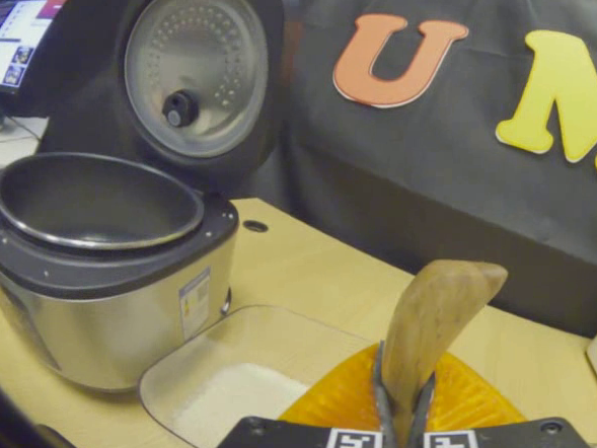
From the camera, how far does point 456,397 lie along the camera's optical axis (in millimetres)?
86

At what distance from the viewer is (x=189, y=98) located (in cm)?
33.3

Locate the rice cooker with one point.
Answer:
(100, 265)

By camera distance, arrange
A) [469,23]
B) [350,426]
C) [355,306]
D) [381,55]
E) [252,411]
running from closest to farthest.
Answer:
1. [350,426]
2. [252,411]
3. [355,306]
4. [469,23]
5. [381,55]

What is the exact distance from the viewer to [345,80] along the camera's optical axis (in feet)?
2.769

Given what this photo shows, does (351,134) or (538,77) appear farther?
(351,134)

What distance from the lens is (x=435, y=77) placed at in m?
0.657

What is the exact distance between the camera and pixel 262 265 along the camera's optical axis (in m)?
0.557

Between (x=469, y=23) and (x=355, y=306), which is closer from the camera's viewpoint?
(x=355, y=306)

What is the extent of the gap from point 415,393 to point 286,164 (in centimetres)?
94.2

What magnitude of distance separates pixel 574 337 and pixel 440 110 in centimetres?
61.7

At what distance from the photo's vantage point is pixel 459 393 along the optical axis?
0.289 feet

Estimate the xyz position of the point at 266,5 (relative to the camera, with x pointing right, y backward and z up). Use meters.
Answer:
(-0.044, -0.220, 0.199)

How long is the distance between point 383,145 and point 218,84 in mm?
528

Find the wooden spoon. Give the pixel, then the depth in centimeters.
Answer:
(432, 325), 9.5 centimeters

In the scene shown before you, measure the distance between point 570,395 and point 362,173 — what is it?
686 millimetres

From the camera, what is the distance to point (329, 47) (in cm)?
89.0

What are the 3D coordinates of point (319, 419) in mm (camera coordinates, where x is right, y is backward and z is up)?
(1, -86, -67)

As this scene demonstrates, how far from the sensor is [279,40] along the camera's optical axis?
232 mm
